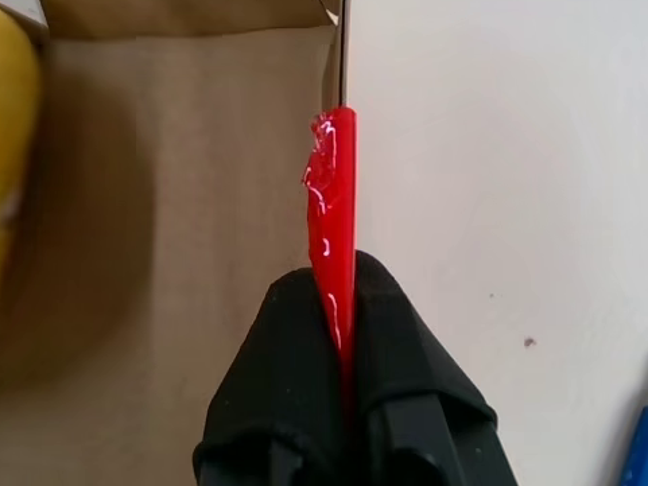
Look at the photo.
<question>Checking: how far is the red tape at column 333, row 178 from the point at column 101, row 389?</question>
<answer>0.122 metres.</answer>
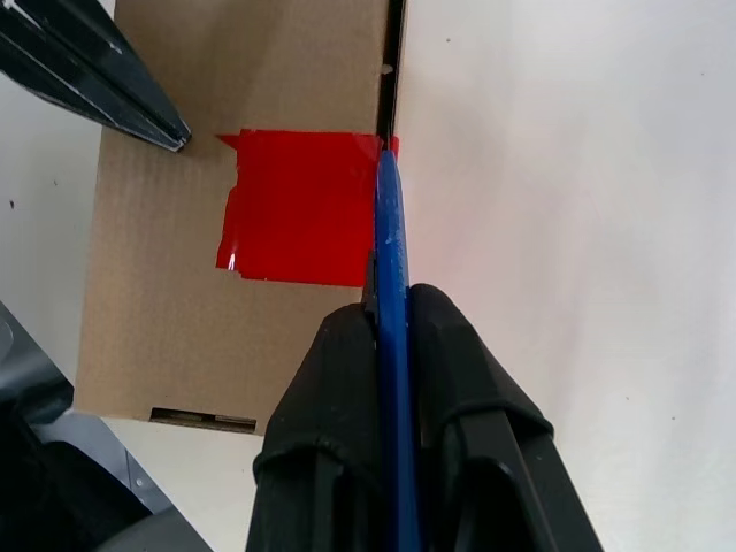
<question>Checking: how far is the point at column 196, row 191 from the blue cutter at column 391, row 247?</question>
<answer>0.070 metres.</answer>
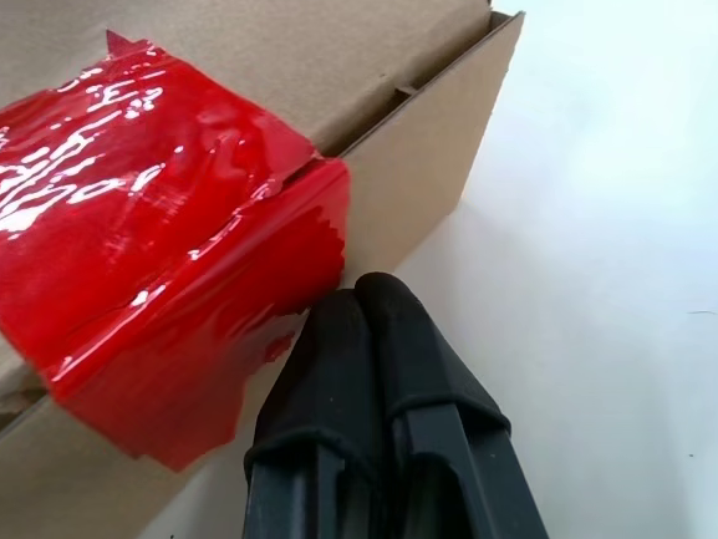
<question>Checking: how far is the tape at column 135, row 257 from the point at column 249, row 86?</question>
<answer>0.036 metres.</answer>
